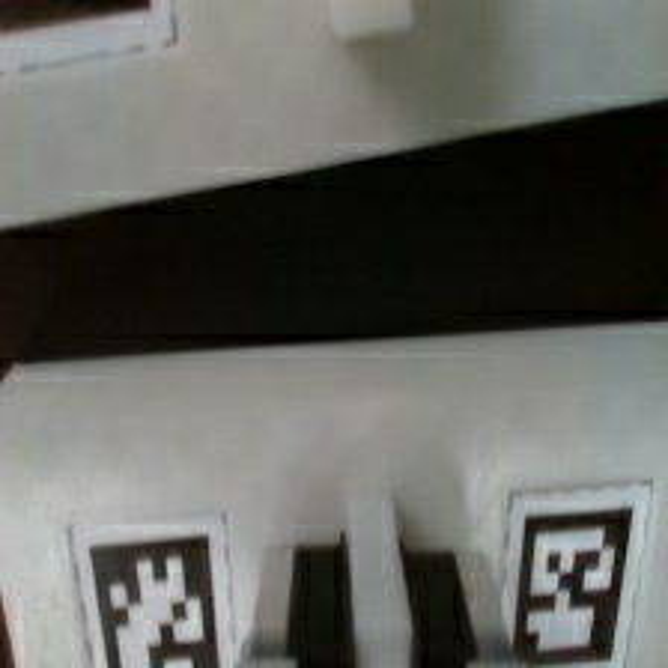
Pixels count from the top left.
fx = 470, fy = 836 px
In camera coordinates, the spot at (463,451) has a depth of 75 mm.
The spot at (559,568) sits 79 mm from the camera.
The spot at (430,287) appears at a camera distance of 86 mm.
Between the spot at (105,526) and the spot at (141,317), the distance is 20 mm.
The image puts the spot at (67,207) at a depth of 68 mm.
